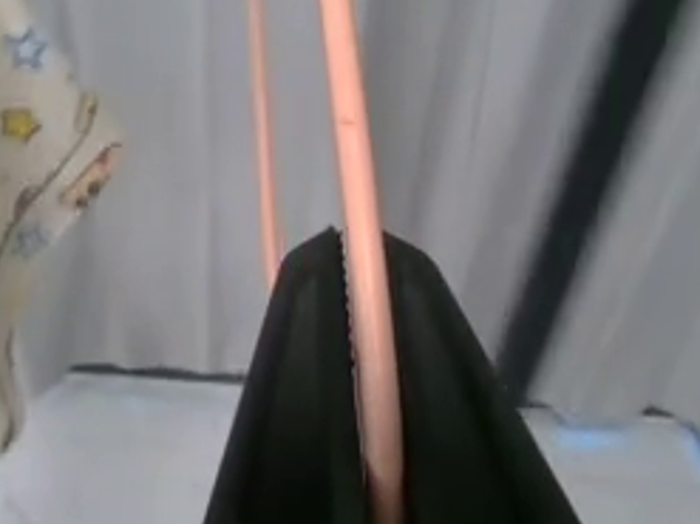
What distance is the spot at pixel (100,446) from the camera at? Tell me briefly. About 4.2 feet from the camera.
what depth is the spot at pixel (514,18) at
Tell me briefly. Close to 3.0 feet.
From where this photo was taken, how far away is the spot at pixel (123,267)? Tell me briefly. Maybe 4.1 feet.
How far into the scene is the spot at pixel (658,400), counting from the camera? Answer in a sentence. I'd estimate 4.5 feet.
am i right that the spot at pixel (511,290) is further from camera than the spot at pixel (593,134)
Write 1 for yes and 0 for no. 1
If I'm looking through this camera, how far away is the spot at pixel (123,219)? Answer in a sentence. The depth is 3.9 feet.
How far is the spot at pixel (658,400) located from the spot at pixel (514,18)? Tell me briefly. Straight line: 2.3 feet.
